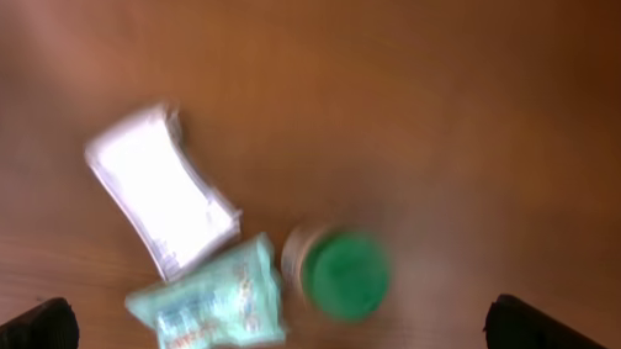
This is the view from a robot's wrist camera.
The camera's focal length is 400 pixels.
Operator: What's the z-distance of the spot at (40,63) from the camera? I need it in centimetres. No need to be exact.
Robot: 31 cm
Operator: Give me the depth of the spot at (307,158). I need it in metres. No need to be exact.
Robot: 0.38 m
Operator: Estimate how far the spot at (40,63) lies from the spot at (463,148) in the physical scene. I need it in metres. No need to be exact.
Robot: 0.41 m
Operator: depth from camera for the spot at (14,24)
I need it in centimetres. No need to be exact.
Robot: 30 cm
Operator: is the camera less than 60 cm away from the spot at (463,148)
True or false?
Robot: true
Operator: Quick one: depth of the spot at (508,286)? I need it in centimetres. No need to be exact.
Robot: 46 cm
